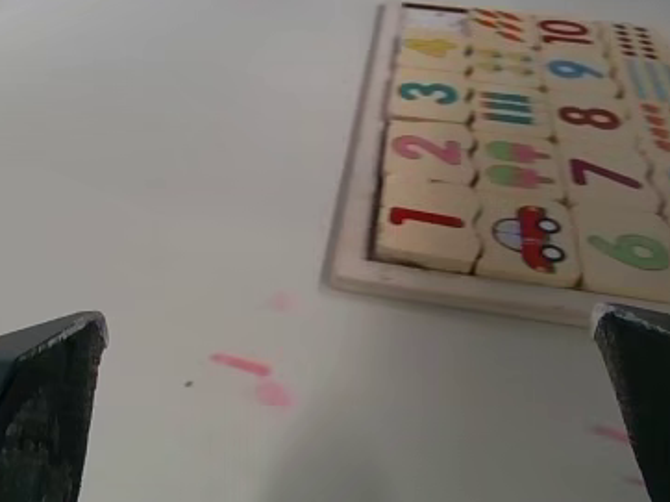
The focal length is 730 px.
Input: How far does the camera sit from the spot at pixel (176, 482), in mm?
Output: 143 mm
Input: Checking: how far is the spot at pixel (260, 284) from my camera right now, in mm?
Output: 190 mm
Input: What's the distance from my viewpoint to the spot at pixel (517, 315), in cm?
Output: 19.1 cm
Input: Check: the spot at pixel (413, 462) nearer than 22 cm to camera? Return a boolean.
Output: true
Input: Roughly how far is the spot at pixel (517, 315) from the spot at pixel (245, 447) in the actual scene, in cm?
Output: 8.0 cm
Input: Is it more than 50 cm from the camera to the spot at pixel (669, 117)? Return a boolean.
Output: false
